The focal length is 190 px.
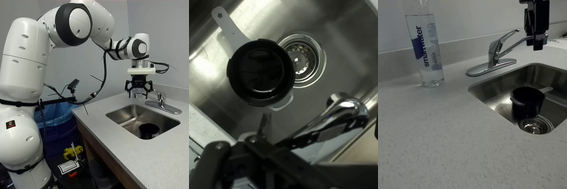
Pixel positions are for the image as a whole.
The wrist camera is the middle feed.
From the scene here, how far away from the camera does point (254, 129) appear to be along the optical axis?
1.383ft

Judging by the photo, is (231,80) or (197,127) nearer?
(197,127)

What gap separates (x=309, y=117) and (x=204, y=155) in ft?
1.143

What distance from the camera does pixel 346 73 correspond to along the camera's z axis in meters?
0.421

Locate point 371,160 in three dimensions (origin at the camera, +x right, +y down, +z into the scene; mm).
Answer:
(160, 119, 347)

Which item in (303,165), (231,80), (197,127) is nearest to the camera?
(303,165)

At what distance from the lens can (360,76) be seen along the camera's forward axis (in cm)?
41.8

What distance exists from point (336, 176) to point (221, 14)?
0.311 m

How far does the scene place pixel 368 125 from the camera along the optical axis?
0.409 meters

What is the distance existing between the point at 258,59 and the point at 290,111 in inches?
5.87

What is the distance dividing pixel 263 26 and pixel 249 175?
33.2 centimetres

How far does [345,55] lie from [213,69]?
27.7 cm

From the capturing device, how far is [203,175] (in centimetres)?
8.7

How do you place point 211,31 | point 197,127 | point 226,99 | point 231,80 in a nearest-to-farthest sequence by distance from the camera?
point 197,127, point 231,80, point 211,31, point 226,99

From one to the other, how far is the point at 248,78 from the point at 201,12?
0.482ft

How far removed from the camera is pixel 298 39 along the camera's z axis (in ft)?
1.339

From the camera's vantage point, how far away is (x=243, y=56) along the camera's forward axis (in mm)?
328

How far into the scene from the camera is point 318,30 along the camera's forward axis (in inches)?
15.82

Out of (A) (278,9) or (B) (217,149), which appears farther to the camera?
(A) (278,9)

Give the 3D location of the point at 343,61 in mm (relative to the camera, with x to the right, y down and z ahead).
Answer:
(129, -72, 416)

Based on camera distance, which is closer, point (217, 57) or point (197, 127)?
point (197, 127)

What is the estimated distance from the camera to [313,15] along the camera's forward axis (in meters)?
0.391

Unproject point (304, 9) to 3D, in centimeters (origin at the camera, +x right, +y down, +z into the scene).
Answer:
(4.1, -17.1, 38.7)
